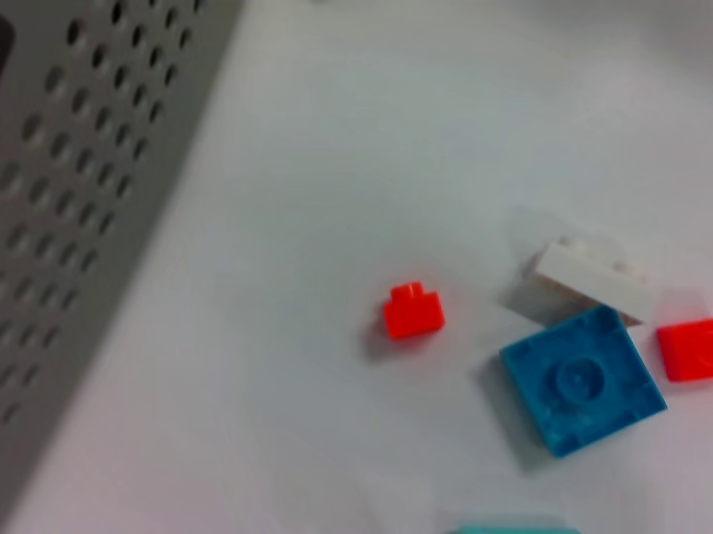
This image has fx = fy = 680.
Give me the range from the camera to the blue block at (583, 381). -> I'd estimate 7.2 inches.
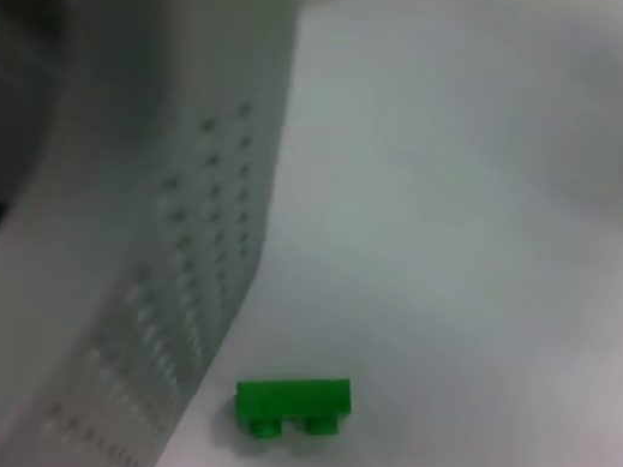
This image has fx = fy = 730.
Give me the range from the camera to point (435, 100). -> I'd estimate 10.2 inches.
